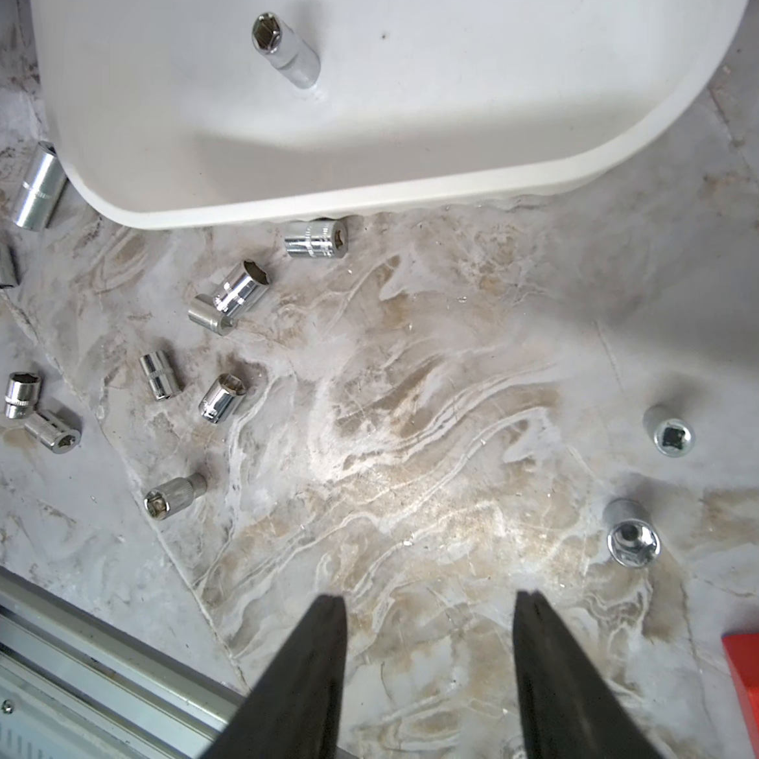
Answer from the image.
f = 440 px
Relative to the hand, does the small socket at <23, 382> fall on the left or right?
left

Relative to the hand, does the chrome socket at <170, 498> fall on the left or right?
left

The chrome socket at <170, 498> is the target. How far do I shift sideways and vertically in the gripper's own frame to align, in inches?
left: 5.5 in, then down: 2.9 in

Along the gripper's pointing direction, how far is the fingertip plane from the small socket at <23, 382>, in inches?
6.9 in

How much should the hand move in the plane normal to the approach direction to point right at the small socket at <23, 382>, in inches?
left: 10.2 in, then down: 1.6 in

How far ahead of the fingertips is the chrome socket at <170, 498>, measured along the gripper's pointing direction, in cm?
11.5 cm

